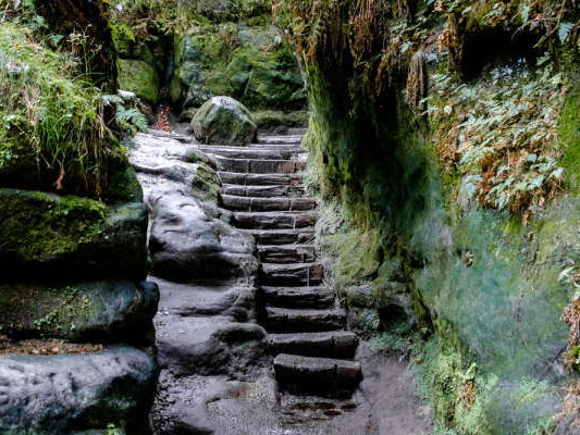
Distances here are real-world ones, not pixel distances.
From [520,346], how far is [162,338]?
3.82 m

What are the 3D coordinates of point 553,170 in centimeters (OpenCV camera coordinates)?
(189, -34, 318)

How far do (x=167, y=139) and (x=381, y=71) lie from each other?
21.0ft

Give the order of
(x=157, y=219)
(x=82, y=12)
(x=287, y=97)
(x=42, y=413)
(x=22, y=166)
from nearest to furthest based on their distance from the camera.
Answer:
1. (x=42, y=413)
2. (x=22, y=166)
3. (x=82, y=12)
4. (x=157, y=219)
5. (x=287, y=97)

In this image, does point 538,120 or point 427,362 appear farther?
point 427,362

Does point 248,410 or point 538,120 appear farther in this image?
point 248,410

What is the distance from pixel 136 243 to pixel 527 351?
295 cm

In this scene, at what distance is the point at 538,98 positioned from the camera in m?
3.51

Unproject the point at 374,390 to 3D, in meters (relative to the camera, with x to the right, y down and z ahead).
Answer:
(1.03, 2.10, 5.38)

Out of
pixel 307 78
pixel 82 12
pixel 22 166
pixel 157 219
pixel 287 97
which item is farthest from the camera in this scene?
pixel 287 97

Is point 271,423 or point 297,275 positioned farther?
point 297,275

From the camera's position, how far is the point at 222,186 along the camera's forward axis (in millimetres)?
9260

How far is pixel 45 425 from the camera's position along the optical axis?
98.8 inches

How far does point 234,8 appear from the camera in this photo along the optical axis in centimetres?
1599

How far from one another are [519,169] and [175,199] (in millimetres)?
5027

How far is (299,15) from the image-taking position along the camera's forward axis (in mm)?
6563

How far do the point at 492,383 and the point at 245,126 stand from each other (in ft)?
32.1

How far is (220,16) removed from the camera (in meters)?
16.0

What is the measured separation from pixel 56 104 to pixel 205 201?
4669mm

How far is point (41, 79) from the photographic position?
3235 mm

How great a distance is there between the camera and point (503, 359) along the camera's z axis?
10.8 feet

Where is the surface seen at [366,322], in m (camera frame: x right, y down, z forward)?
(1.06, 1.47, 6.20)

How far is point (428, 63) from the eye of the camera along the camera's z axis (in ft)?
15.4
